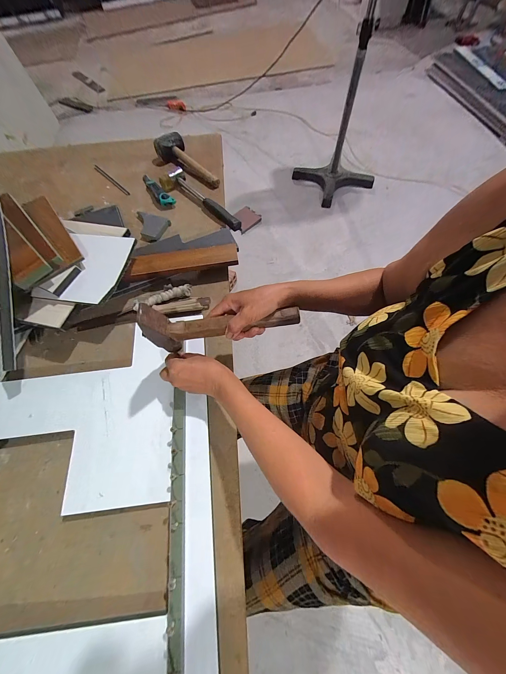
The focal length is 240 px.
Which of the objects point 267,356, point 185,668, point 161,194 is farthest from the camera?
point 267,356

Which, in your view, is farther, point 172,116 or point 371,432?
point 172,116

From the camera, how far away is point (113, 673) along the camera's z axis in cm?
30.7

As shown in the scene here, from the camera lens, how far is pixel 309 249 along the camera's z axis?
1.285m

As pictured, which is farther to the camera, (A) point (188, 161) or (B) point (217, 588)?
(A) point (188, 161)

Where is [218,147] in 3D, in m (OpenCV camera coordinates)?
(-0.109, -0.602, 0.762)

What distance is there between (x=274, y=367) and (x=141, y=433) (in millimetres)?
676

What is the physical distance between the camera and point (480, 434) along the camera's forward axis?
0.495 feet

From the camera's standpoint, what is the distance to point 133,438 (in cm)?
42.6

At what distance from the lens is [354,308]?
0.412 m

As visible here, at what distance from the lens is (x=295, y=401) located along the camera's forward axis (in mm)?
467

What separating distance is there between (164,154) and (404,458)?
36.29 inches

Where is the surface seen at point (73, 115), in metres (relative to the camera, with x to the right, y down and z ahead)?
(-1.401, -1.732, 1.870)

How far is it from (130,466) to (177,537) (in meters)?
0.133

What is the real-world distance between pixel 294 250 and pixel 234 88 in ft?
5.366

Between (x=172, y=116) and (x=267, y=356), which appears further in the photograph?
(x=172, y=116)

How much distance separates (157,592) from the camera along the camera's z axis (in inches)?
13.84

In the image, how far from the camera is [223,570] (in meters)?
0.365

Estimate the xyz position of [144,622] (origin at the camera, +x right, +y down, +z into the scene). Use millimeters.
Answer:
(-148, 389, 326)

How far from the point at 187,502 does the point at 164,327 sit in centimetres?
27.4

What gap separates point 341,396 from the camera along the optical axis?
315 mm

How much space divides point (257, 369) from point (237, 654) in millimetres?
761

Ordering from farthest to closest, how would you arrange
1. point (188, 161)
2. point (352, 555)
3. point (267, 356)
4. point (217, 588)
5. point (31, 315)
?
point (267, 356), point (188, 161), point (31, 315), point (217, 588), point (352, 555)
